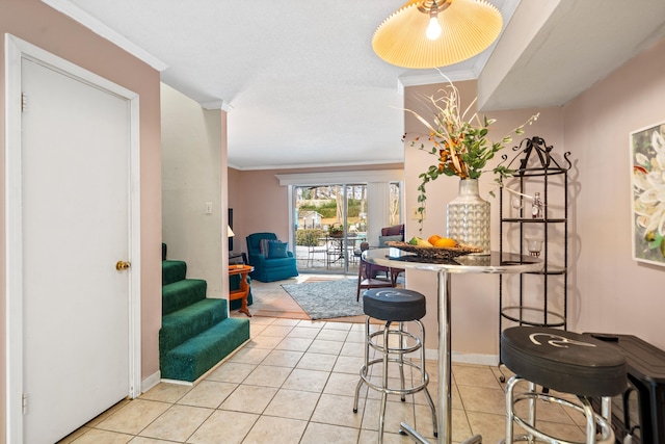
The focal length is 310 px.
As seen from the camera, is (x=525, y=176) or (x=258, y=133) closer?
(x=525, y=176)

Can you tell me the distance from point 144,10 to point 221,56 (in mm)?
569

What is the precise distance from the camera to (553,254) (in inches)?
97.9

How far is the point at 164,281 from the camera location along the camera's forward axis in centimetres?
300

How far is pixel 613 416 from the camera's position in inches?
64.2

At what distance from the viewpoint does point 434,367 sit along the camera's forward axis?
2.63 m

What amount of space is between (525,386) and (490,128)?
2.02m

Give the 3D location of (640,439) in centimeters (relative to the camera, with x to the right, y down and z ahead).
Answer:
(131, 93, 134)

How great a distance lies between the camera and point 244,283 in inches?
160

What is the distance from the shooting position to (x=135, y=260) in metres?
2.17

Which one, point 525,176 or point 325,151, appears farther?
point 325,151

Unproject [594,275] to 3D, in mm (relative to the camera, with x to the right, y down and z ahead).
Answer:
(1794, 362, 2152)

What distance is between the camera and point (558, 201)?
8.08 ft

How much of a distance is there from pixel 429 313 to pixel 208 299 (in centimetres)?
214

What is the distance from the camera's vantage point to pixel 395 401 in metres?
2.13

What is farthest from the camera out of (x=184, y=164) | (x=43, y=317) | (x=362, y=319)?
(x=362, y=319)

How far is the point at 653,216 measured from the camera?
1.58 m

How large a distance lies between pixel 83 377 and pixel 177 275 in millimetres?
1352

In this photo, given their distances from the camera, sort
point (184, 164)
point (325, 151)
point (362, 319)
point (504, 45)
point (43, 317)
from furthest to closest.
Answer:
point (325, 151), point (362, 319), point (184, 164), point (504, 45), point (43, 317)

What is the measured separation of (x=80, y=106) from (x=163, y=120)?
65.1 inches

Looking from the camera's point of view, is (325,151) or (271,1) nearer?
(271,1)

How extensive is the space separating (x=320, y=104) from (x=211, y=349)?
255 cm

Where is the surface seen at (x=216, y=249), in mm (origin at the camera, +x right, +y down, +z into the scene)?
(-1171, 273, 3180)
